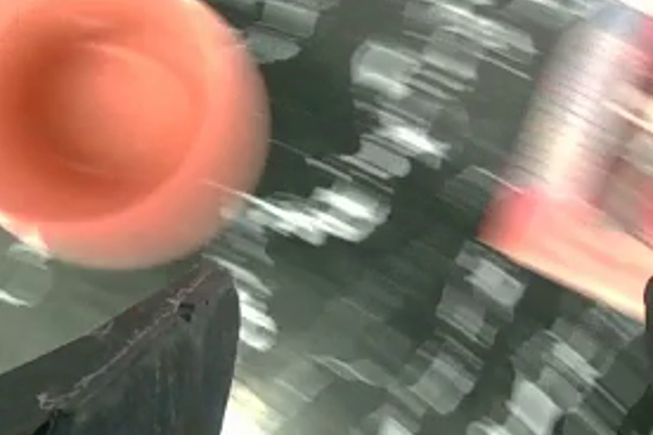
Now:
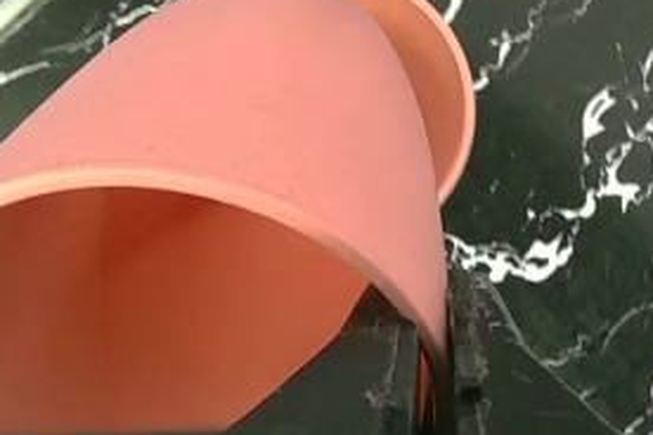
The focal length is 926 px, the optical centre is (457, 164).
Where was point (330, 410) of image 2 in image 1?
on the gripper
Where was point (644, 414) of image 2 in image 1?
on the gripper
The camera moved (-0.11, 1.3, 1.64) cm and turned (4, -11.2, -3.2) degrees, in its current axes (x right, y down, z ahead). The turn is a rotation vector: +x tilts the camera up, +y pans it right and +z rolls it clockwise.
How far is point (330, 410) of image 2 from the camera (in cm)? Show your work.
Same point in image 1: it moves with the camera, so can't triangulate
Estimated depth ≈ 8.6 cm
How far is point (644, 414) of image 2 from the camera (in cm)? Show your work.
Same point in image 1: it moves with the camera, so can't triangulate
Estimated depth ≈ 8.6 cm
